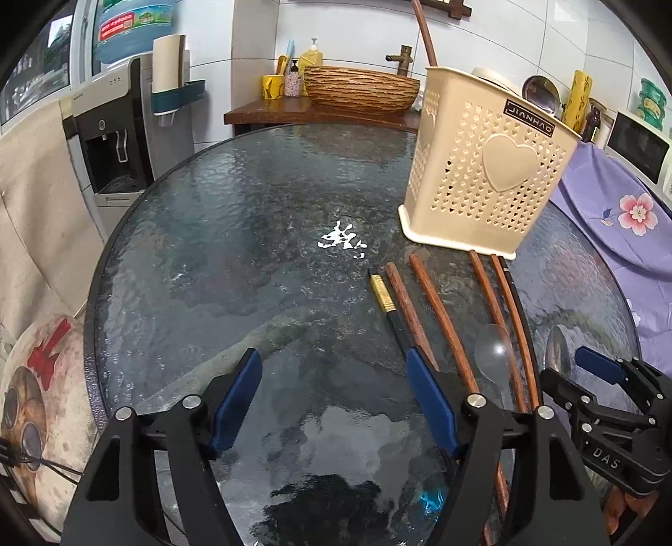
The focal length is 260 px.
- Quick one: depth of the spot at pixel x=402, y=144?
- 0.457 m
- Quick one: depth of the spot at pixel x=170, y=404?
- 0.112 m
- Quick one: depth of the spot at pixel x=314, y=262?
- 0.198 m
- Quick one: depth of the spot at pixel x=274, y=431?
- 0.113 m
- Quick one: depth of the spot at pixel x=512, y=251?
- 0.224 m
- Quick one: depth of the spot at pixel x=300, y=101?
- 0.743 m
